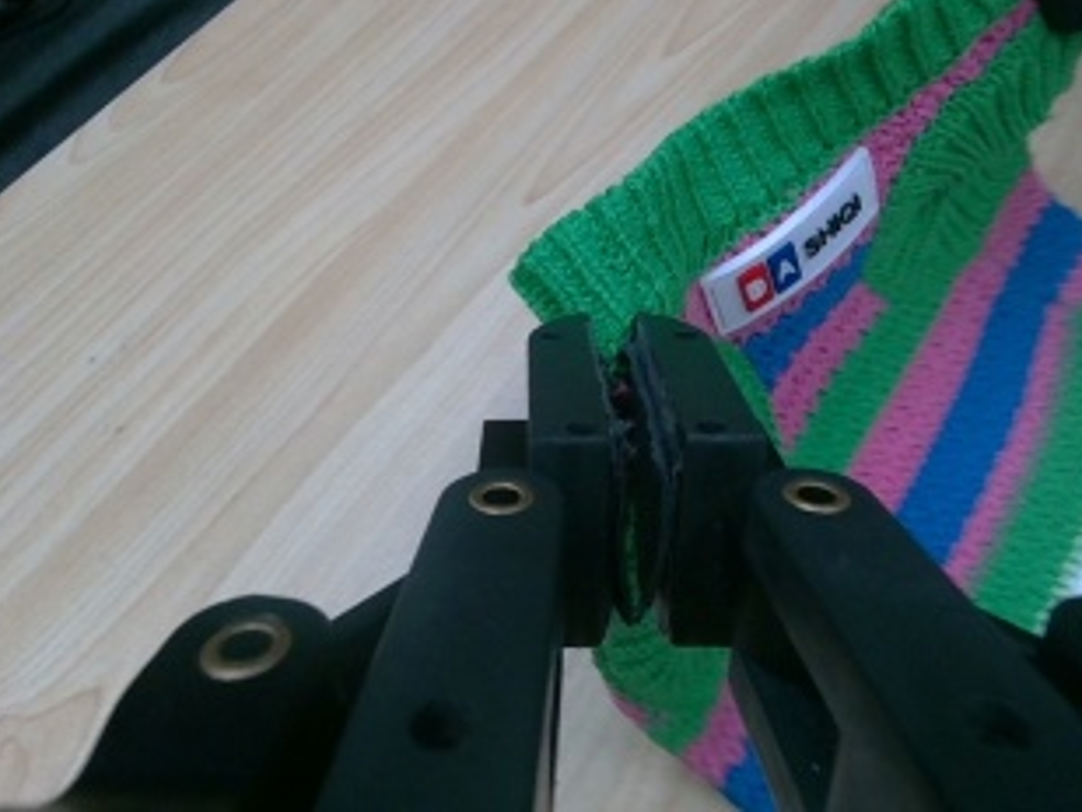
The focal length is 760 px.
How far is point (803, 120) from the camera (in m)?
0.129
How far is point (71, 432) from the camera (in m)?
0.220
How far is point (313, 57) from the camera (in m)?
0.287
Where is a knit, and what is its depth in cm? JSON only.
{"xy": [1038, 376], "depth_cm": 17.4}
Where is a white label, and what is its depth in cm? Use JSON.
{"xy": [772, 271], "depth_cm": 12.7}
